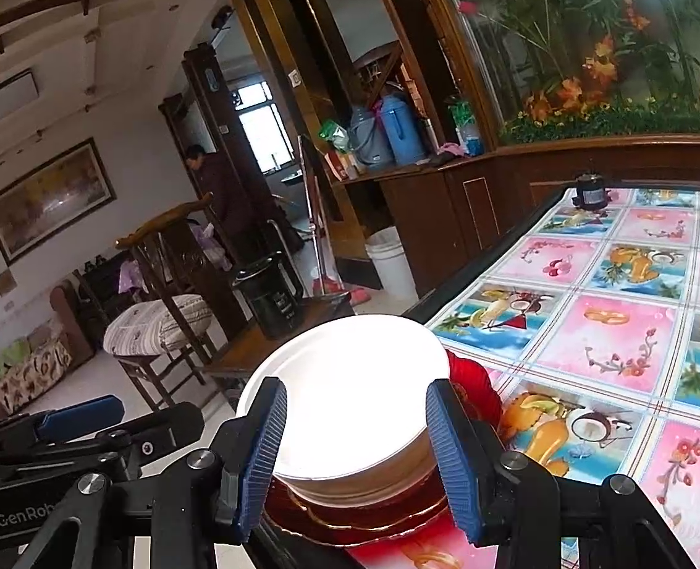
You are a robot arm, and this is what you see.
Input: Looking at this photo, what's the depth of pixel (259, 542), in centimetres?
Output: 25
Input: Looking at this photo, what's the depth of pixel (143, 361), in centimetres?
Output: 153
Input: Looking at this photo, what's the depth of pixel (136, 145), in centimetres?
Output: 426
